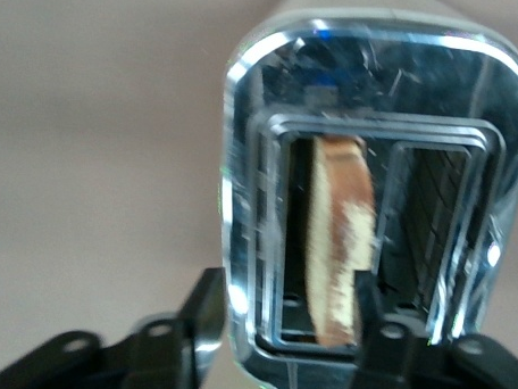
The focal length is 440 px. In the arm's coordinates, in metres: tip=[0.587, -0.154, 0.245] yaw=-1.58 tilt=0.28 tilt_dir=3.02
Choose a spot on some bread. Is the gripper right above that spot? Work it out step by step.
Bread: at (341, 222)
Going straight down, the gripper lands at: (301, 196)
Offset right in the picture: about 0.019 m
Offset up in the picture: about 0.012 m, ignoring height (the point only appears below the landing spot because of the viewpoint)
Picture right, in the arm's axes = (cos(yaw), sin(yaw)) = (cos(-1.58), sin(-1.58)) = (-0.009, -1.000)
Picture up, in the arm's axes = (-sin(yaw), cos(yaw)) = (1.000, -0.009)
Move = offset right * picture right + offset up * picture up = 0.019 * (-0.009, -1.000) + 0.012 * (1.000, -0.009) = (0.012, -0.019) m
Target = tip + move = (0.587, -0.154) + (0.012, -0.019) = (0.599, -0.173) m
Distance to move = sqrt(0.012^2 + (-0.019)^2) = 0.022 m
Lined up (within 0.02 m)? 0.022 >= 0.02, so no
